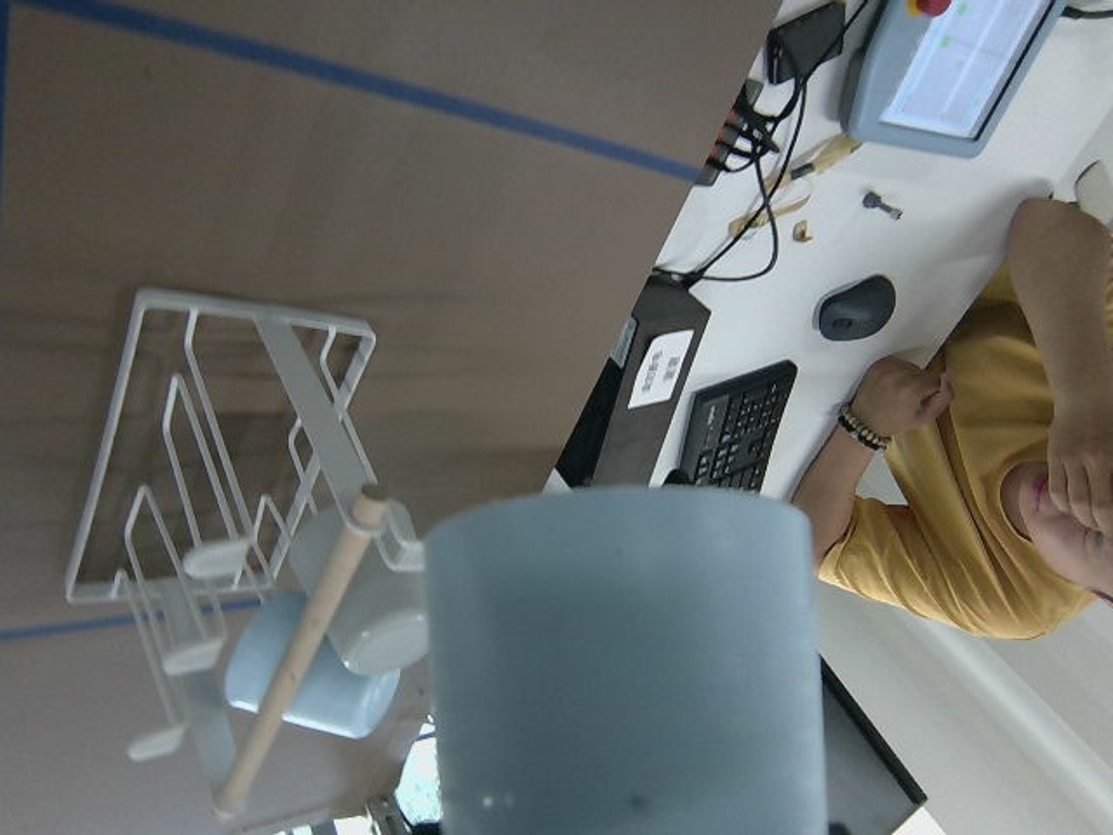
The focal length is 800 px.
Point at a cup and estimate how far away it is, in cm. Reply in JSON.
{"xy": [623, 661], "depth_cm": 11.2}
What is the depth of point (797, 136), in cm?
71.6
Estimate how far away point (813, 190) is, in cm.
77.7
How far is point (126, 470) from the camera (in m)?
0.477
